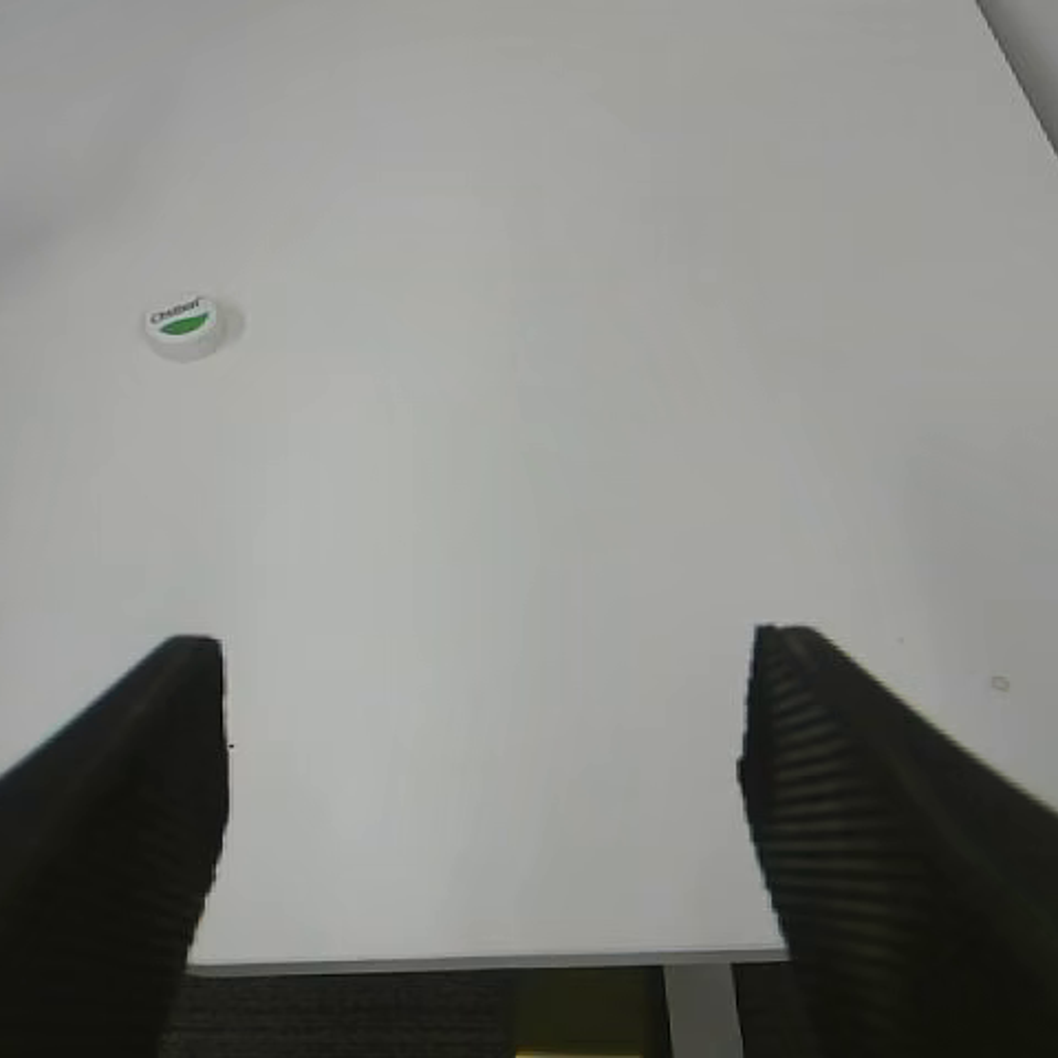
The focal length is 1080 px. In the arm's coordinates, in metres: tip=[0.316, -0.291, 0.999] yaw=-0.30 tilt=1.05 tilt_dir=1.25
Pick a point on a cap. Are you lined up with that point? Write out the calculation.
Cap: pixel (190, 327)
Going straight down, the gripper lands at: (451, 1056)
Gap right in the image: about -0.111 m
Gap up in the image: about 0.271 m
Image right, in the arm's axes = (cos(yaw), sin(yaw)) = (cos(-0.30), sin(-0.30)) = (0.955, -0.296)
Image up, in the arm's axes = (-sin(yaw), cos(yaw)) = (0.296, 0.955)
Move = gap right * image right + gap up * image up = -0.111 * (0.955, -0.296) + 0.271 * (0.296, 0.955) = (-0.026, 0.292) m
Target = tip + move = (0.316, -0.291) + (-0.026, 0.292) = (0.290, 0.001) m
Length of the move = sqrt((-0.026)^2 + 0.292^2) = 0.293 m
Lined up (within 0.02 m)? 0.293 >= 0.02, so no
